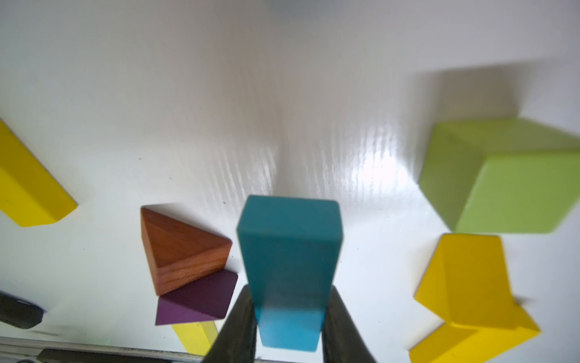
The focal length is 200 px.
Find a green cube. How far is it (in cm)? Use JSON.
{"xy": [500, 179], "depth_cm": 6.0}
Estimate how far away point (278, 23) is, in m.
0.068
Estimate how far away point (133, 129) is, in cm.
9.6
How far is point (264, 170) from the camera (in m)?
0.099
